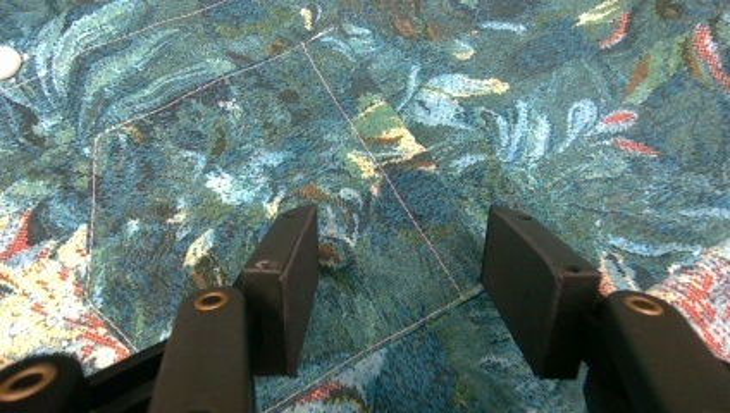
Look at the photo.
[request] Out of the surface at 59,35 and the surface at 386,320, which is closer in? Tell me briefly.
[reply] The surface at 386,320 is closer to the camera.
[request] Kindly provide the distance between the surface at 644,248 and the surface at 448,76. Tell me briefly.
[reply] approx 3.7 inches
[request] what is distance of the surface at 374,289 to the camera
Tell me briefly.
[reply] I'd say 4.0 inches.
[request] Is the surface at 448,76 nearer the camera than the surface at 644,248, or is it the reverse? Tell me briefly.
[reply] Going with the surface at 644,248.
